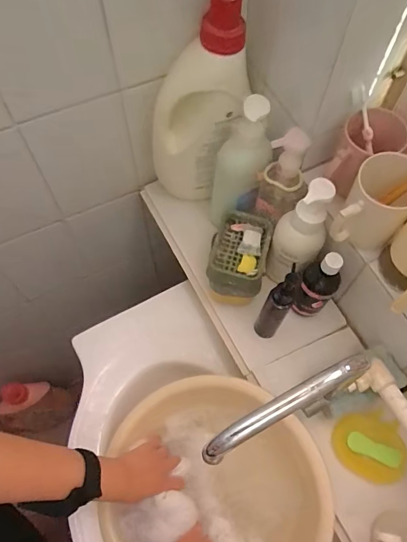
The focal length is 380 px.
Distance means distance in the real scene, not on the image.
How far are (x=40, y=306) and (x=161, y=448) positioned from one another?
506 millimetres

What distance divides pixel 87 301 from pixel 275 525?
67.0 centimetres

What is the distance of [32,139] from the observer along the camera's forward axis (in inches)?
24.01

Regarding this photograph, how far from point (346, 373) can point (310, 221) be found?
289mm

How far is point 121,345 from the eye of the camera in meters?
0.63

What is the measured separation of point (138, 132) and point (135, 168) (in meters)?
0.07

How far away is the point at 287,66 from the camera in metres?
0.55

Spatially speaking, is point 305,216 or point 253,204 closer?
point 305,216

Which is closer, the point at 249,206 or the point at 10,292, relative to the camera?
the point at 249,206

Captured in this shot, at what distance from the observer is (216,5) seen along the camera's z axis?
53.3 centimetres

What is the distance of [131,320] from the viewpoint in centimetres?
65.1

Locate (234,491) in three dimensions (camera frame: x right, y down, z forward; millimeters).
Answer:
(50, 349, 536)

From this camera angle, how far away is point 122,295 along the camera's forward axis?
995 millimetres

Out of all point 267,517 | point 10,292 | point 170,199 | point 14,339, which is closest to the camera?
point 267,517

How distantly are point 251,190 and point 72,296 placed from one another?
0.52m

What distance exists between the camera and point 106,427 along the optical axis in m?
0.56

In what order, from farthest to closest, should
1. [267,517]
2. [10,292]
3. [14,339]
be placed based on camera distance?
[14,339] → [10,292] → [267,517]

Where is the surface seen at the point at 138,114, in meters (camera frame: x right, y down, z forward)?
(-0.095, -0.222, 0.655)

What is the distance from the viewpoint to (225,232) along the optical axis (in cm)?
62.9

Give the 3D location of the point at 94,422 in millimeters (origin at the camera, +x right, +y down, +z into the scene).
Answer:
(-164, 241, 559)

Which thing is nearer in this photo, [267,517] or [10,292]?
[267,517]

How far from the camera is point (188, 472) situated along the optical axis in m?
0.55

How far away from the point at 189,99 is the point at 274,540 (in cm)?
64.3
